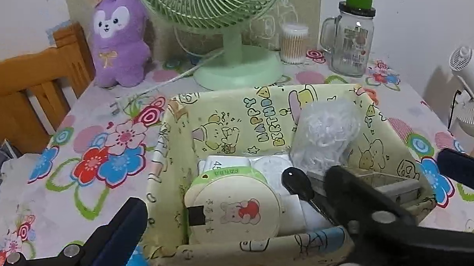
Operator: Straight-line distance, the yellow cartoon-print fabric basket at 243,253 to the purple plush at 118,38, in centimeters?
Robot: Looks like 44.0 cm.
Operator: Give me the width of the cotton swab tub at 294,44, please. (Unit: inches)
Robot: Just about 2.2 in.
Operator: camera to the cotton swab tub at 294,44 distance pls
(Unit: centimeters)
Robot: About 45.6 cm from the camera.
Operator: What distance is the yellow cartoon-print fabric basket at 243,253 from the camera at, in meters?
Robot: Maybe 0.112 m.
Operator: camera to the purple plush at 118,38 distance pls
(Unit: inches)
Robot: Around 15.4 in.
